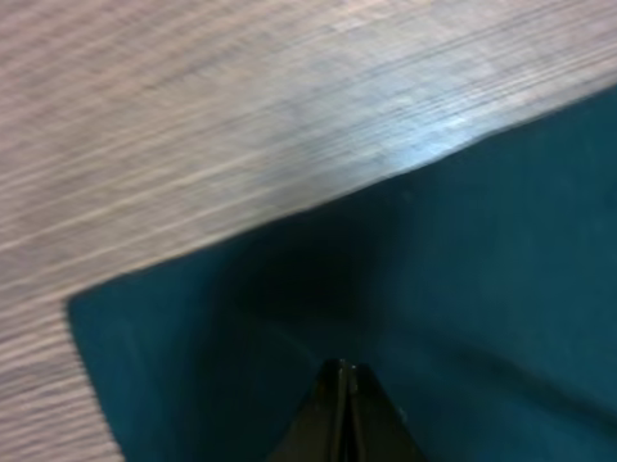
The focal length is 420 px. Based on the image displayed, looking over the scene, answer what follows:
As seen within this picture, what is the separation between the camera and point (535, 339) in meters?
0.137

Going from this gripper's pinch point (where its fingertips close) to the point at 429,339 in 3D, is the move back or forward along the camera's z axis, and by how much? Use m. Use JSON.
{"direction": "forward", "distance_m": 0.047}

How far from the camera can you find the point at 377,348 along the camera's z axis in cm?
14.4

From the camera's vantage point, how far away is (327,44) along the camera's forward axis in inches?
5.86

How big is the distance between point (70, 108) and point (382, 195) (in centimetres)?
11.8

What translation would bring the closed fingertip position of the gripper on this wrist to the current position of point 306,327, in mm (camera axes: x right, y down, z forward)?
(-9, 0, 53)

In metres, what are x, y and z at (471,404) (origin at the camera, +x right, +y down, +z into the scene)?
(0.057, 0.061, 0.140)

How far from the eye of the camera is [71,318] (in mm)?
159

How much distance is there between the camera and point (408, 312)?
0.143 meters

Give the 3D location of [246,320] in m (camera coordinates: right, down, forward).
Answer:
(-0.022, 0.032, 0.150)

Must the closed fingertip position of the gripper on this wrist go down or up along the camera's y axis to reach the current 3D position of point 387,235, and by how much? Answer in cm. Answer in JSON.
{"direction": "up", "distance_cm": 3.2}

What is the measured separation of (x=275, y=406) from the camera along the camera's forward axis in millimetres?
149

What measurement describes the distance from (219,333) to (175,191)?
0.173 ft

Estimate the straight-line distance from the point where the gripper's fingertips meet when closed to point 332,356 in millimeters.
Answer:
53

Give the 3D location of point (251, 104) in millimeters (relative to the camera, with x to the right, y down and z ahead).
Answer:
(-20, -45, 152)

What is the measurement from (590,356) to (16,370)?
205 millimetres

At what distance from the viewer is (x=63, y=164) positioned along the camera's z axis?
16.1 centimetres

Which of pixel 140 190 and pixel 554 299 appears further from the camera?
pixel 140 190

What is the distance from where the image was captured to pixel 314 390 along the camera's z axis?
0.250 feet

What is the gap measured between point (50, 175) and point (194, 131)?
56 mm

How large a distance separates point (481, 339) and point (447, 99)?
0.085 m

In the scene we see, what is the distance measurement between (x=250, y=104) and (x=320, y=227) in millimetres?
51

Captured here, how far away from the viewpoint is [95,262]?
6.22 inches

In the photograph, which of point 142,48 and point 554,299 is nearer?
point 554,299
